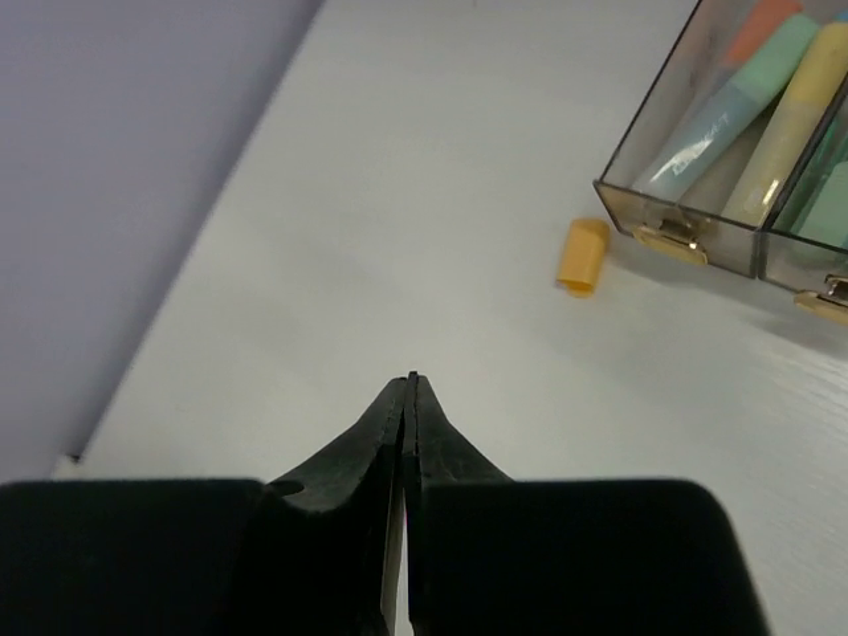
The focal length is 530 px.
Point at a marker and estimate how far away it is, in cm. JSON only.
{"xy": [696, 145], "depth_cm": 27.0}
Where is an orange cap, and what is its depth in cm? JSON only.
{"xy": [743, 47], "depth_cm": 28.3}
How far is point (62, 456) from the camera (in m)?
0.545
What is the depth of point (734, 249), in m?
0.244
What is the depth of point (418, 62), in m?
0.432
